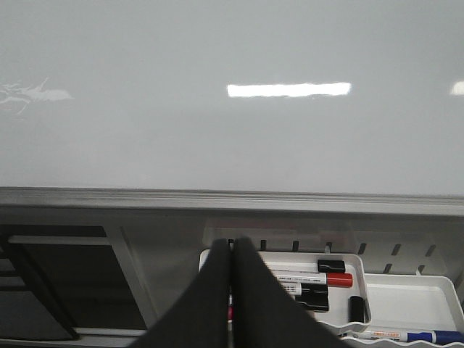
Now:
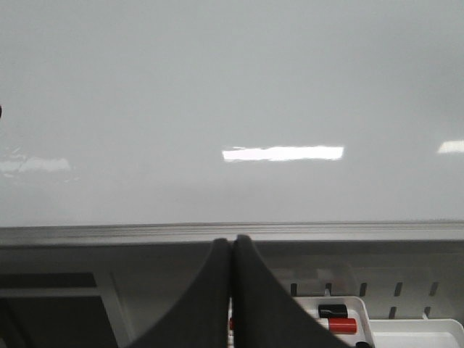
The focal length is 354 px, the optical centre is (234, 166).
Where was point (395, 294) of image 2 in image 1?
[392, 253]
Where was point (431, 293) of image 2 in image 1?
[427, 254]
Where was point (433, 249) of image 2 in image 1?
[436, 222]
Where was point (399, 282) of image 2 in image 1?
[397, 244]
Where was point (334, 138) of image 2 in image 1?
[348, 109]
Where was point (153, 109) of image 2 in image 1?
[158, 72]
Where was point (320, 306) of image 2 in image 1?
[319, 261]
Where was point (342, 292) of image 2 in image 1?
[342, 249]
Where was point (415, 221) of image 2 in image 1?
[422, 195]
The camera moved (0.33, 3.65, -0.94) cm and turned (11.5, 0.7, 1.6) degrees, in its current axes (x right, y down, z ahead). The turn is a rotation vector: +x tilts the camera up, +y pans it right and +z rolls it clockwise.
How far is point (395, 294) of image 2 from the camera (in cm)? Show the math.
Same point in image 1: (392, 253)
Lens distortion: small
Corrected for the turn = (392, 253) rotated by (-11.5, -0.7, -1.6) degrees = (402, 328)
Disparity in y = 328 - 294 = 34 px
Pixels from centre = 328 - 166 = 162 px
Depth = (focal length × move down - pixels from centre × move ahead) / disparity = (354 × 3.65 - 162 × (-0.94)) / 34 = (1292.1 - (-152.28)) / 34 = 1444.38 / 34 = 42.5 cm
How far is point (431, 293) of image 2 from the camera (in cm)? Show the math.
Same point in image 1: (427, 254)
Lens distortion: small
Corrected for the turn = (427, 254) rotated by (-11.5, -0.7, -1.6) degrees = (439, 328)
Disparity in y = 328 - 293 = 35 px
Pixels from centre = 328 - 166 = 162 px
Depth = (focal length × move down - pixels from centre × move ahead) / disparity = (354 × 3.65 - 162 × (-0.94)) / 35 = (1292.1 - (-152.28)) / 35 = 1444.38 / 35 = 41.3 cm
